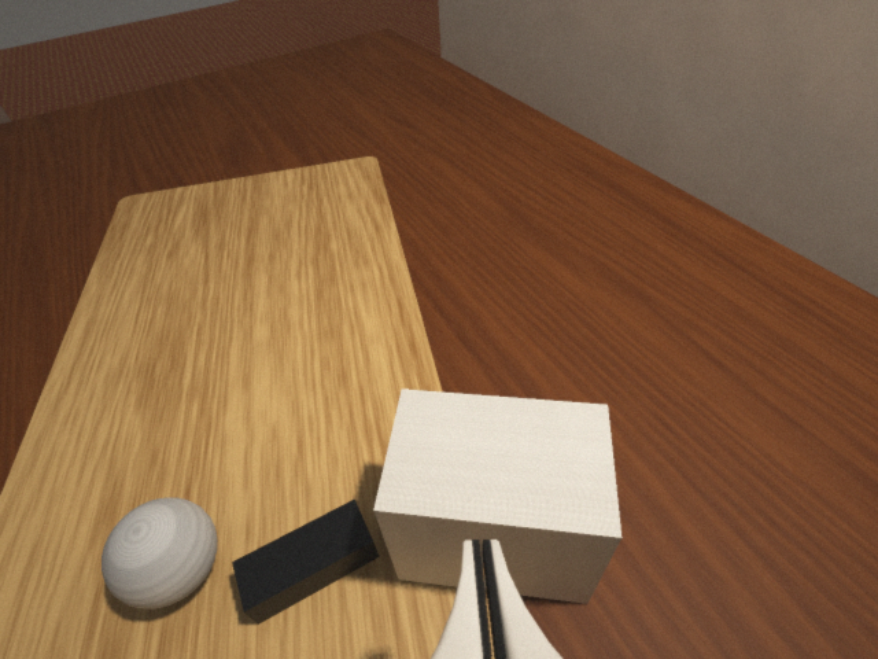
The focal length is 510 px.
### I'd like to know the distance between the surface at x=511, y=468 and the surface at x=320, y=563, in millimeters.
Around 94 mm.

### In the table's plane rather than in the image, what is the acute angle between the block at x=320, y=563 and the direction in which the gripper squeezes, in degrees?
Around 28°.

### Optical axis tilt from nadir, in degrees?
Around 43°.

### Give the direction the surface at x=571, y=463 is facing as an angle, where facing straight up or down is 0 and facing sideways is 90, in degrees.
Around 0°.

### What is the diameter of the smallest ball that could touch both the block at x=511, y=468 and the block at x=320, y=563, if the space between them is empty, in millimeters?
Around 10 mm.

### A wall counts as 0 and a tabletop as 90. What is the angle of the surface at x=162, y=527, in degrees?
Around 66°.

